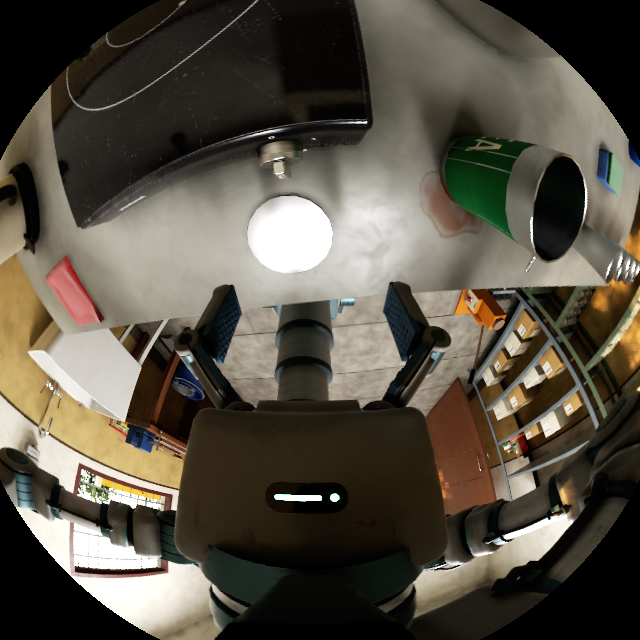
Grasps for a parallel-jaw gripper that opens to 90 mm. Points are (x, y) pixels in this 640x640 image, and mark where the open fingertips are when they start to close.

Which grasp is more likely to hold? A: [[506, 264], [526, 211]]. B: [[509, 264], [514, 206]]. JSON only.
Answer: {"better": "A", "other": "slips"}

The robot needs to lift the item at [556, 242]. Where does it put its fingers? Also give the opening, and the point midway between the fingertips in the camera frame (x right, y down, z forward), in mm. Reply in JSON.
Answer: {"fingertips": [[499, 236], [534, 134]], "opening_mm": 90, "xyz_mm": [139, -94, 81]}

